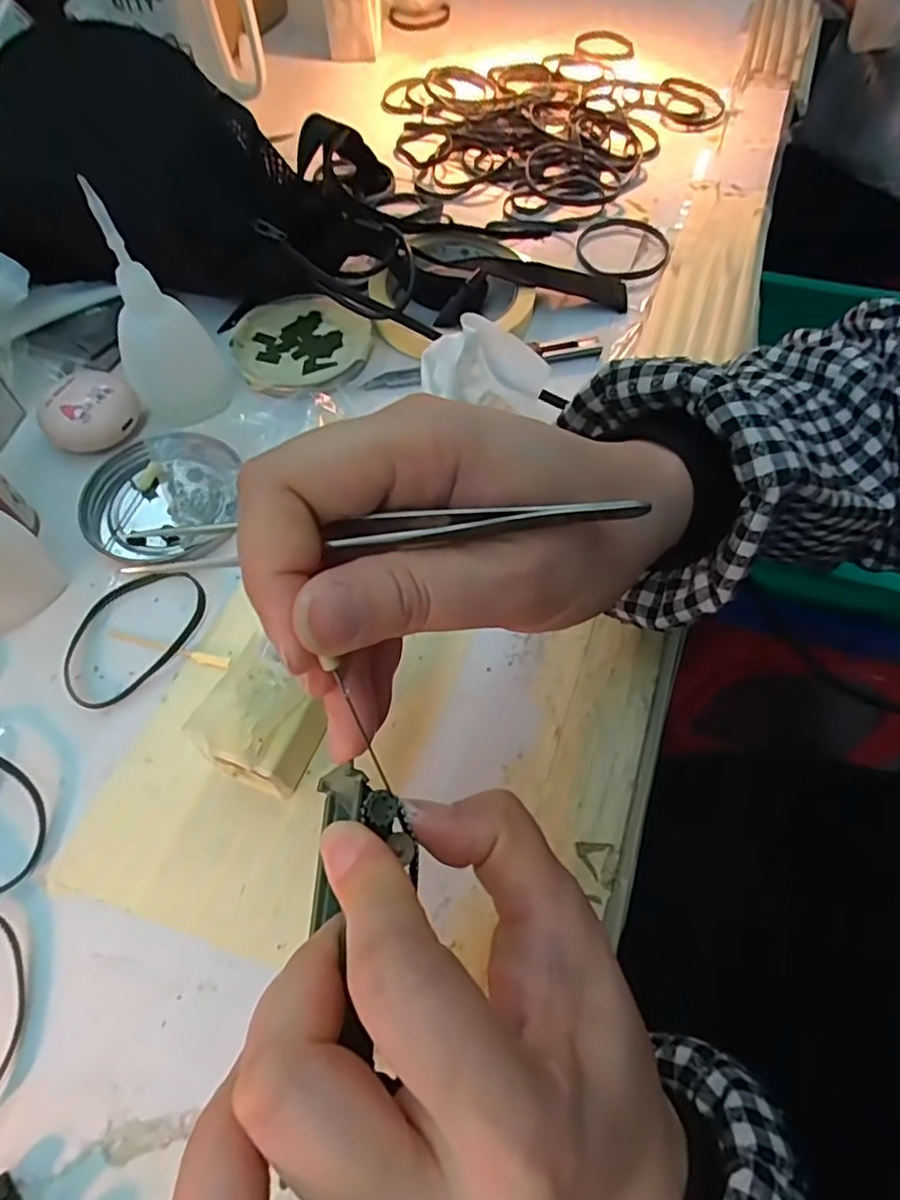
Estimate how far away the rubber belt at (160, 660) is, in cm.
27.6
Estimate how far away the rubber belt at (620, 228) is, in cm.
40.9
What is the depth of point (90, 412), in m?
0.315
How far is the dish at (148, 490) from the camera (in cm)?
30.9
